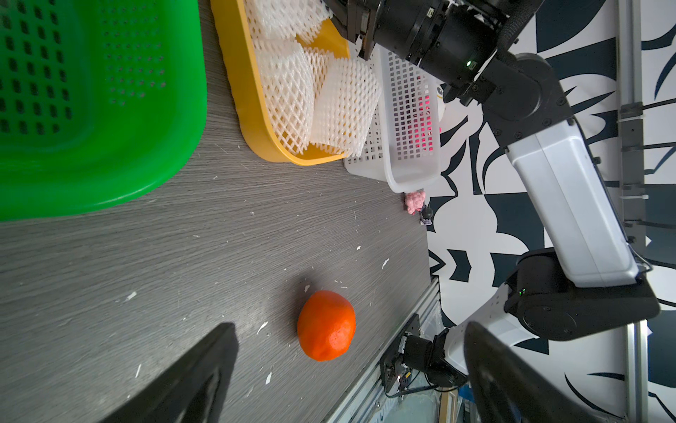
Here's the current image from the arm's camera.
<question>If this photo were printed as a transparency, would the yellow tub located at (236, 43) appear on the right or left when viewed face-down?</question>
<answer>Right.</answer>
<question>Drag the yellow tub located at (236, 43) horizontally toward the nearest side edge of the frame. Which of its sides is at the back, left or right?</question>
<answer>Right.</answer>
